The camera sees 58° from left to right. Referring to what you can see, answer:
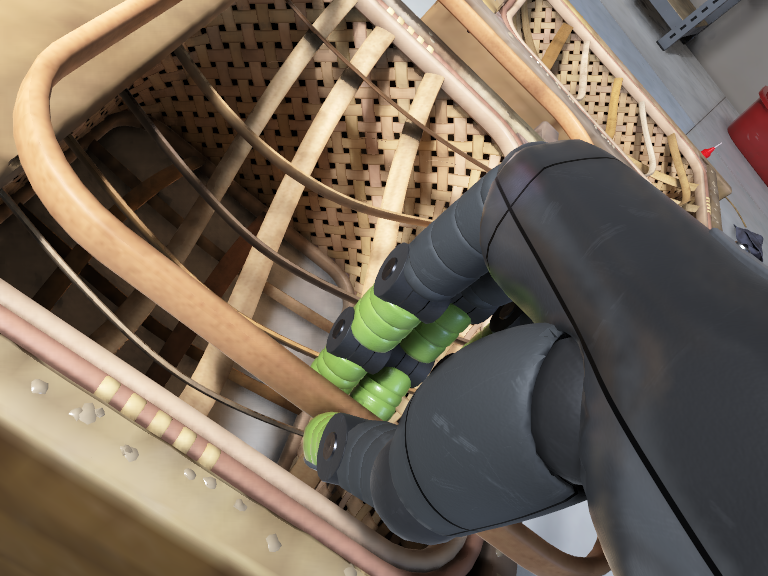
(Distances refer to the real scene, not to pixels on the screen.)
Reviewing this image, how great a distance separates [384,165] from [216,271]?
7.08 inches

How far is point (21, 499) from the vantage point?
216mm

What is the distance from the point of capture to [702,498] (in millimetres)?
72

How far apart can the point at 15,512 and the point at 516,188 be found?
0.641 feet

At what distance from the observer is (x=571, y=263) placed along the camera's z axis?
0.345 ft

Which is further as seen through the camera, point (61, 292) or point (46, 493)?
point (61, 292)

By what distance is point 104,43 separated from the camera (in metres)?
0.207

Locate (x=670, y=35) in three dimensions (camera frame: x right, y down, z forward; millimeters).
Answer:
(926, -816, 2219)

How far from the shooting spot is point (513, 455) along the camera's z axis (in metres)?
0.099

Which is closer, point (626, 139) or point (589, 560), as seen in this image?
point (589, 560)

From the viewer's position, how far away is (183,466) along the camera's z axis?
209mm

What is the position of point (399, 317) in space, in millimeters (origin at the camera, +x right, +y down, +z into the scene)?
(4, 7, 174)

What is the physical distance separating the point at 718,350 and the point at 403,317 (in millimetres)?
101

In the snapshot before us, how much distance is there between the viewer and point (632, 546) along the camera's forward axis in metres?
0.080

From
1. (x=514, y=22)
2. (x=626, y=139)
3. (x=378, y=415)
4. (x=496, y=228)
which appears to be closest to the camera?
(x=496, y=228)

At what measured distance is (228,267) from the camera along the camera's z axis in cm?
47.1

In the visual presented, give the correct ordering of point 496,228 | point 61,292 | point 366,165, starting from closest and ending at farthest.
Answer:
1. point 496,228
2. point 61,292
3. point 366,165

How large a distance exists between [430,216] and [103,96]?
0.343 m

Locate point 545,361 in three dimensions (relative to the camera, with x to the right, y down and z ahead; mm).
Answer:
(24, 11, 101)

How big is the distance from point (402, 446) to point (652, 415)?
0.051 m

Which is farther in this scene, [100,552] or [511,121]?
[511,121]

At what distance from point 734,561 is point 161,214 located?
505 mm

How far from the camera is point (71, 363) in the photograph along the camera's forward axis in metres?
0.205
